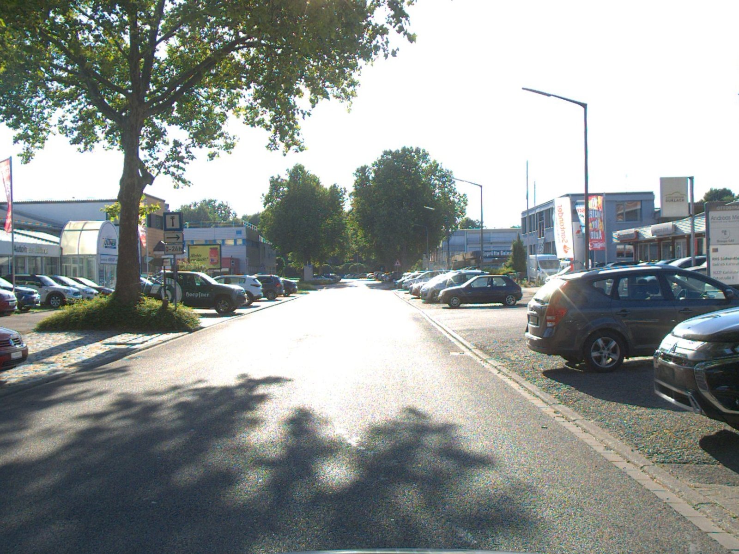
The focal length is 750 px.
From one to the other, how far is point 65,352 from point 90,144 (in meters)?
15.6

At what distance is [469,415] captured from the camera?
8611 mm

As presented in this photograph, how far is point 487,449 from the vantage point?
22.4 ft

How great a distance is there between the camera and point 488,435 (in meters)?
7.36

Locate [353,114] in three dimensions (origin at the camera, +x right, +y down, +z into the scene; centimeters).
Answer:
(-61, -578, 2771)

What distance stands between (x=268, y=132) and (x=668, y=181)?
61.2 feet

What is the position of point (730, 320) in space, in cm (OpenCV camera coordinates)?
(315, 36, 648)

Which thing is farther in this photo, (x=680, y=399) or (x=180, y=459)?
(x=680, y=399)

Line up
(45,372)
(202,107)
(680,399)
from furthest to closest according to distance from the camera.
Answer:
(202,107) > (45,372) > (680,399)

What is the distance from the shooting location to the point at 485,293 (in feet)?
108

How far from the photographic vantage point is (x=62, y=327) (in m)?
22.8

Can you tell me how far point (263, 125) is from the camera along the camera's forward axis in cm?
2660

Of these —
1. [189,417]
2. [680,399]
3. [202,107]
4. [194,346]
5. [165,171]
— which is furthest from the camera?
[202,107]

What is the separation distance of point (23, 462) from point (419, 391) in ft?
17.6

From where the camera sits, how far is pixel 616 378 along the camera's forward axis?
10.8 metres

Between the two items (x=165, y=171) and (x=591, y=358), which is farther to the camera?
(x=165, y=171)

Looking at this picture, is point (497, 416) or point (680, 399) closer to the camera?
point (680, 399)

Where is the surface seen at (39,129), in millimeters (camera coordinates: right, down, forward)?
(-12860, -5484, 29126)

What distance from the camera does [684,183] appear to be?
33.4 metres

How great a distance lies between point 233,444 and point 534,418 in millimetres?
3428

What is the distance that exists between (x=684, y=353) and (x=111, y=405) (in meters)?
6.91

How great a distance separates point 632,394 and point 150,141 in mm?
18880

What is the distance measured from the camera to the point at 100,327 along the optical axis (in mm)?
22709
